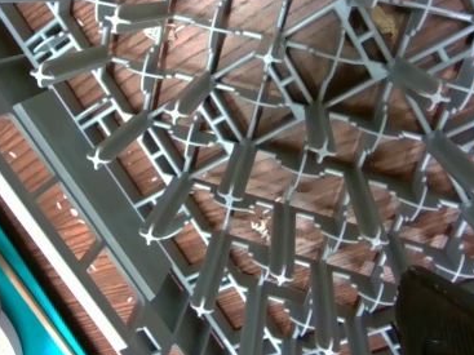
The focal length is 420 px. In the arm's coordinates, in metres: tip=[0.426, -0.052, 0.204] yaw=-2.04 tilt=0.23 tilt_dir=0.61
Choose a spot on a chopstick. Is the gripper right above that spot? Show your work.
Chopstick: at (13, 278)
Spot straight below the gripper: (255, 96)
Offset right in the picture ≈ -0.215 m
Offset up in the picture ≈ -0.185 m
Picture right, in the arm's axes = (cos(yaw), sin(yaw)) = (cos(-2.04), sin(-2.04)) = (-0.452, -0.892)
Picture up, in the arm's axes = (-sin(yaw), cos(yaw)) = (0.892, -0.452)
Move = offset right · picture right + offset up · picture up = -0.215 · (-0.452, -0.892) + (-0.185) · (0.892, -0.452) = (-0.068, 0.275) m
New position = tip + move = (0.426, -0.052) + (-0.068, 0.275) = (0.358, 0.223) m
Distance to move = √((-0.068)² + 0.275²) = 0.283 m
Lined up (within 0.02 m)? 0.283 ≥ 0.02, so no
